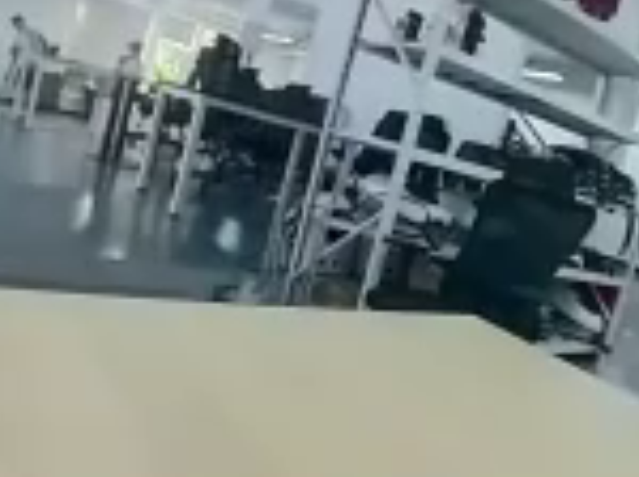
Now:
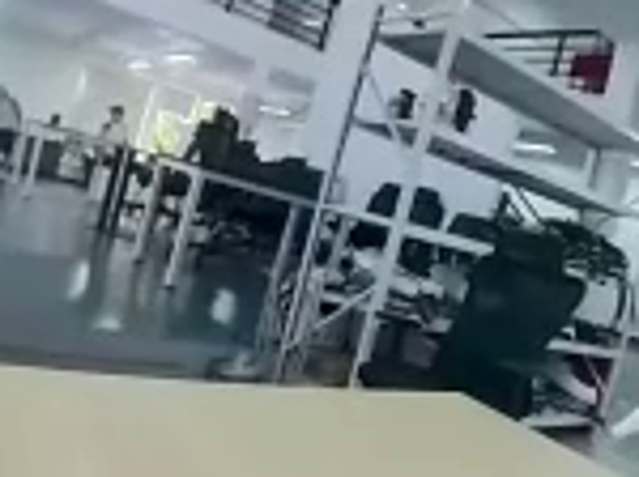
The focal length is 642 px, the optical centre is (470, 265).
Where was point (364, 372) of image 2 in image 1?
[372, 297]
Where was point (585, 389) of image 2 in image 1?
[592, 317]
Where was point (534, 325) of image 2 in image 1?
[542, 252]
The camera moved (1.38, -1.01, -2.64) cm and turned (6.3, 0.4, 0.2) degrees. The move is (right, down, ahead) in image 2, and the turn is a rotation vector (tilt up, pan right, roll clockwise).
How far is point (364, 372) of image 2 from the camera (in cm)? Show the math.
Same point in image 1: (372, 297)
Lens distortion: small
With the camera's turn undone = (372, 297) rotated by (-6.3, -0.4, -0.2) degrees = (366, 369)
Parallax in y = 369 − 372 = -3 px, too small to triangulate
Depth by eye ≈ 227.2 cm
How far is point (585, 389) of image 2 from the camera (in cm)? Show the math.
Same point in image 1: (592, 317)
Lens distortion: small
With the camera's turn undone = (592, 317) rotated by (-6.3, -0.4, -0.2) degrees = (589, 388)
Parallax in x = 589 − 585 = 4 px, too small to triangulate
Depth by eye ≈ 374.2 cm
